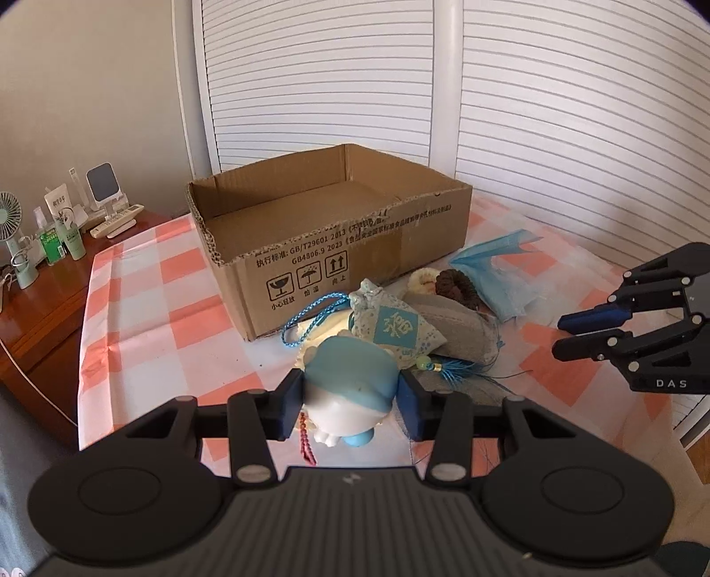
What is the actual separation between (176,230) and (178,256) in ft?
0.27

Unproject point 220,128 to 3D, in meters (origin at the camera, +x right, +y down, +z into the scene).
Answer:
(-0.393, -0.503, 0.846)

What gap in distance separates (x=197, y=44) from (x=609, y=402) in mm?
1165

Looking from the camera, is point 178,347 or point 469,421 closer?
point 469,421

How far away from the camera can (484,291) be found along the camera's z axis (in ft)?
0.91

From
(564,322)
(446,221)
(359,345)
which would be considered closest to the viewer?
(359,345)

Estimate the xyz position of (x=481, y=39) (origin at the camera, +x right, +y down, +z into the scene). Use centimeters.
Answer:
(20.2, -40.1, 37.2)

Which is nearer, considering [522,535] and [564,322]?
[522,535]

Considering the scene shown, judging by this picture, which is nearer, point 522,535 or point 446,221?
point 522,535

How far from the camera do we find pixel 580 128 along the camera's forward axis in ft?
1.21

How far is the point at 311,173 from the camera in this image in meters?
0.46

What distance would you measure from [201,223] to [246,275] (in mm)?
97

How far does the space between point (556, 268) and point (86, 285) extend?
2.222ft

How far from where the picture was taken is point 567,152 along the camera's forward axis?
403 millimetres

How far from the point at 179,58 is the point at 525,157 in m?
0.95

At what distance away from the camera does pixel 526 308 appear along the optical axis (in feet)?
0.90

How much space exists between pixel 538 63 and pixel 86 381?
68.1cm

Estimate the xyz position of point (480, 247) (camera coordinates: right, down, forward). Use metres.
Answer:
(0.116, -0.044, 0.282)

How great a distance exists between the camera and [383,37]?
479mm

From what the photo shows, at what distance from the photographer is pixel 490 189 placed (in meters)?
0.52

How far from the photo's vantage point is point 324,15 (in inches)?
19.60

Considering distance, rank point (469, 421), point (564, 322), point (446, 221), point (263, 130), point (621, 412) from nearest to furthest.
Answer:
point (469, 421) < point (621, 412) < point (564, 322) < point (446, 221) < point (263, 130)

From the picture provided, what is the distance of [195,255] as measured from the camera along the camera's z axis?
1.193 feet
